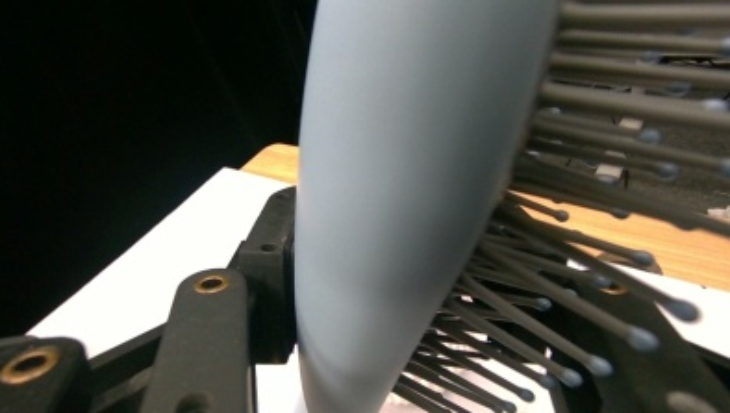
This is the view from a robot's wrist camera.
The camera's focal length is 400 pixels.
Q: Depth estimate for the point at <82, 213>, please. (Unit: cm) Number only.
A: 101.8
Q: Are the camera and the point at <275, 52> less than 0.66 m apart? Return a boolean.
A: False
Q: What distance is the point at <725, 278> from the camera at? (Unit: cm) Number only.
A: 32.2
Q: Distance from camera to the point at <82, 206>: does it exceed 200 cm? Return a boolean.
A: False
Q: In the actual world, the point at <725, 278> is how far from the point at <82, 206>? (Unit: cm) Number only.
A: 123.2
